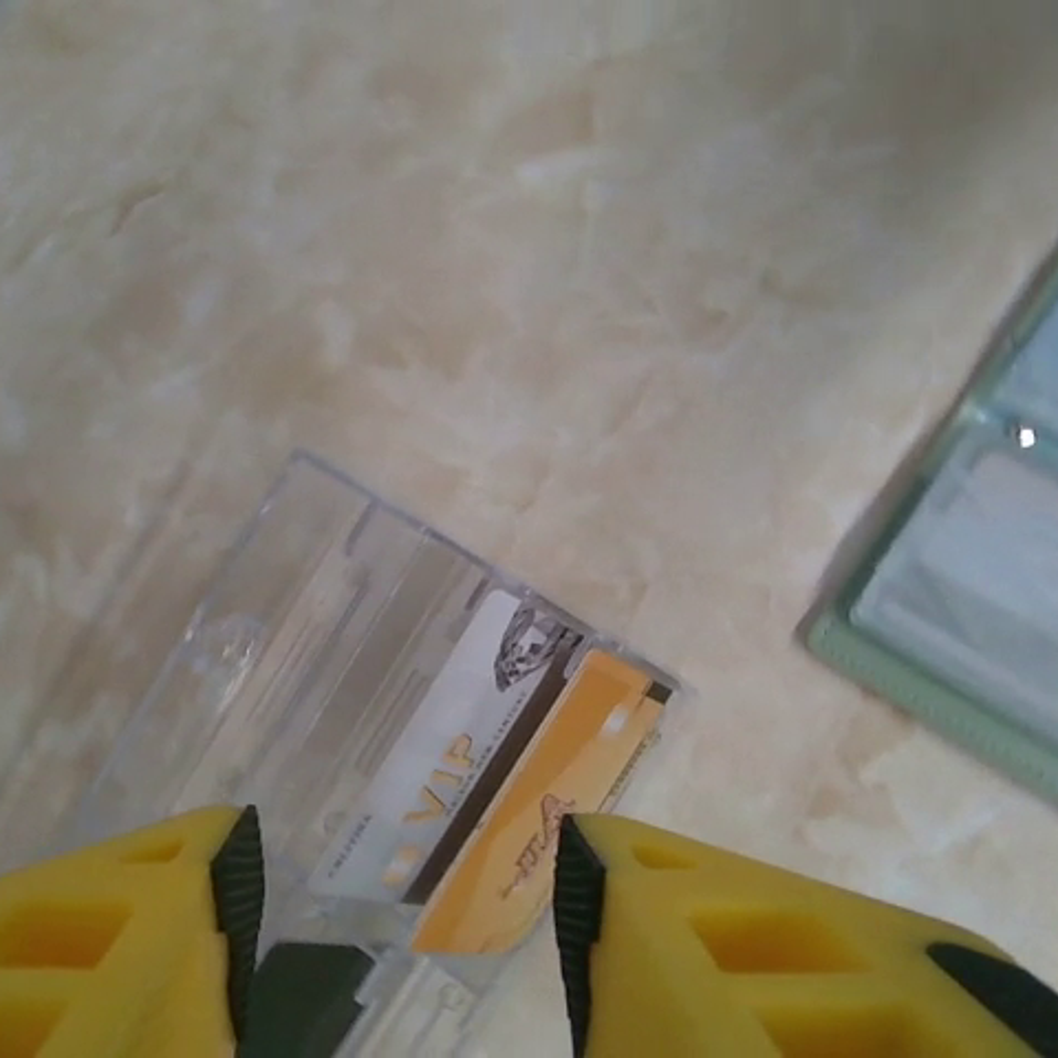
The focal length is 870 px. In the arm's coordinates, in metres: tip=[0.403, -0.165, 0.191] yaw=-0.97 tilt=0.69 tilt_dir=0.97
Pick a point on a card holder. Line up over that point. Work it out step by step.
Card holder: at (1012, 574)
Spot straight below the gripper: (558, 764)
Error right in the picture ≈ 0.116 m
Error up in the picture ≈ 0.049 m
Picture right, in the arm's axes = (cos(yaw), sin(yaw)) = (cos(-0.97), sin(-0.97)) = (0.565, -0.825)
Picture up, in the arm's axes = (-sin(yaw), cos(yaw)) = (0.825, 0.565)
Move = error right · picture right + error up · picture up = 0.116 · (0.565, -0.825) + 0.049 · (0.825, 0.565) = (0.106, -0.068) m
New position = tip + move = (0.403, -0.165) + (0.106, -0.068) = (0.509, -0.233) m
Length of the move = √(0.106² + (-0.068)²) = 0.126 m
Already lined up (within 0.02 m)? 0.126 ≥ 0.02, so no
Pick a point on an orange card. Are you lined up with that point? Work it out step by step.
Orange card: at (563, 794)
Spot straight below the gripper: (558, 764)
Error right in the picture ≈ -0.001 m
Error up in the picture ≈ -0.009 m
Picture right, in the arm's axes = (cos(yaw), sin(yaw)) = (cos(-0.97), sin(-0.97)) = (0.565, -0.825)
Picture up, in the arm's axes = (-sin(yaw), cos(yaw)) = (0.825, 0.565)
Move = error right · picture right + error up · picture up = -0.001 · (0.565, -0.825) + (-0.009) · (0.825, 0.565) = (-0.008, -0.004) m
New position = tip + move = (0.403, -0.165) + (-0.008, -0.004) = (0.395, -0.169) m
Length of the move = √((-0.008)² + (-0.004)²) = 0.009 m
Lined up (within 0.02 m)? 0.009 < 0.02, so yes
